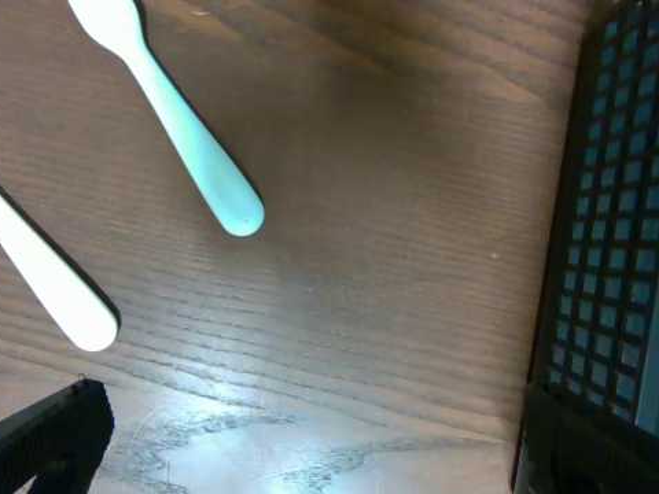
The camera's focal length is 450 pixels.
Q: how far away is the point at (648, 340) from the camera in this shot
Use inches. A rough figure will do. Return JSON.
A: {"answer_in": 6}
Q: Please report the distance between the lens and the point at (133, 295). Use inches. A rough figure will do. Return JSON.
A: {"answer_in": 9}
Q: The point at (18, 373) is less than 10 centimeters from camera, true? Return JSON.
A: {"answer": false}
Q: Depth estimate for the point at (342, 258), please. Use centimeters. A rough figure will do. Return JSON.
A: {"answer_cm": 23}
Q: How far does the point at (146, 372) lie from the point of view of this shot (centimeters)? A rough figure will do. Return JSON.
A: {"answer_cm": 22}
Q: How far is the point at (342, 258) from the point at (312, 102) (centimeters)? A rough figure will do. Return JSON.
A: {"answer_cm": 8}
